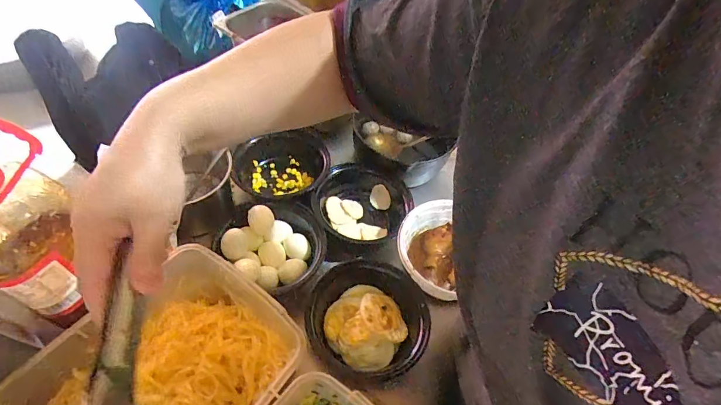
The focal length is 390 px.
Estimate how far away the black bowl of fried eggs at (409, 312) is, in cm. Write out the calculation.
Opposite edges: (364, 259), (364, 386)
Actual size: about 18.8 cm
Apparent size = 386 - 259 = 127 px
Depth = focal length * actual size / apparent size = 390 * 18.8 / 127 = 57.7 cm
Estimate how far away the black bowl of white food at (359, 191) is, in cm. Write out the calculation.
Opposite edges: (313, 191), (399, 227)
Actual size: about 16.7 cm
Apparent size = sqrt((399 - 313)^2 + (227 - 191)^2) = 93 px
Depth = focal length * actual size / apparent size = 390 * 16.7 / 93 = 70.0 cm
